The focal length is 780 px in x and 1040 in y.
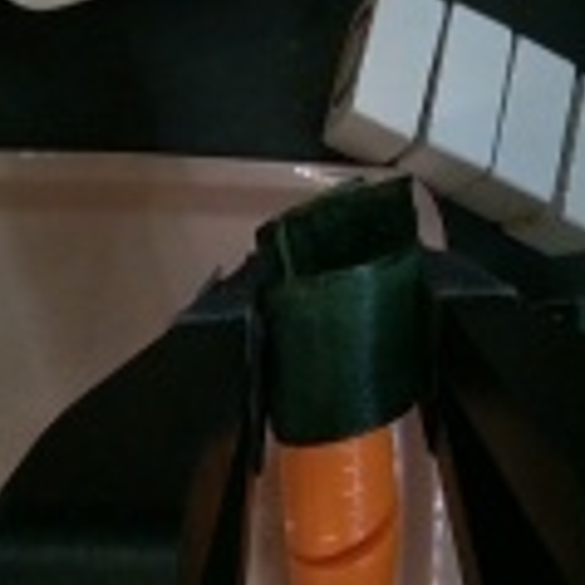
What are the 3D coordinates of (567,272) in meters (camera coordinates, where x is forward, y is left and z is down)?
(0.277, -0.099, -0.006)

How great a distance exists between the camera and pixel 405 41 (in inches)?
8.86

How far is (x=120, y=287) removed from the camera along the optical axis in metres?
0.234

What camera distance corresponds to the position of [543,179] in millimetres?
236

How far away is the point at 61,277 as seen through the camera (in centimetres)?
23.1

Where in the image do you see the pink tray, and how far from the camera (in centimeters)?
(17, 351), 22.6 centimeters

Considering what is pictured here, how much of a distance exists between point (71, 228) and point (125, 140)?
1.03 inches

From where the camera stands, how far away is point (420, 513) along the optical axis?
0.246m

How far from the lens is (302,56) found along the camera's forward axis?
9.97 inches

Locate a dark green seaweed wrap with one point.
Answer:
[346, 312]

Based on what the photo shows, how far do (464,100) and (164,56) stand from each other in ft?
0.309

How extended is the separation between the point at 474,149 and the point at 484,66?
0.020m

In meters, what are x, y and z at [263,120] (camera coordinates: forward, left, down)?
(0.249, 0.010, -0.042)

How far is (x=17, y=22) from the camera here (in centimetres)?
23.1

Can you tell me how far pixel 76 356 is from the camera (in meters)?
0.230
